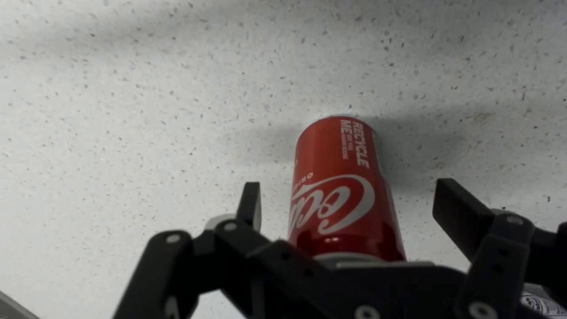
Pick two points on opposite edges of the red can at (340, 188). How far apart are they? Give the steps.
Physical size ≈ 5.1 cm
Edge pixels: (292, 187), (389, 189)
Size in the image = √((389 - 292)² + (189 - 187)²) = 97 px
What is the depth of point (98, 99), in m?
0.214
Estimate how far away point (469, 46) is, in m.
0.174
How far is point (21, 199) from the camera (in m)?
0.288
